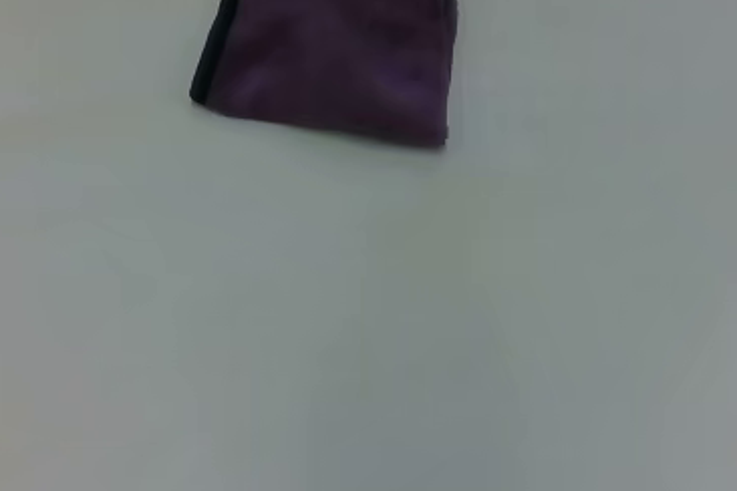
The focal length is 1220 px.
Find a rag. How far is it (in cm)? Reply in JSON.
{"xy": [329, 49], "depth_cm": 59.1}
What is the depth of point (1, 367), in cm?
51.8
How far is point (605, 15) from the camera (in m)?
0.638
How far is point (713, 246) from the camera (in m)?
0.568
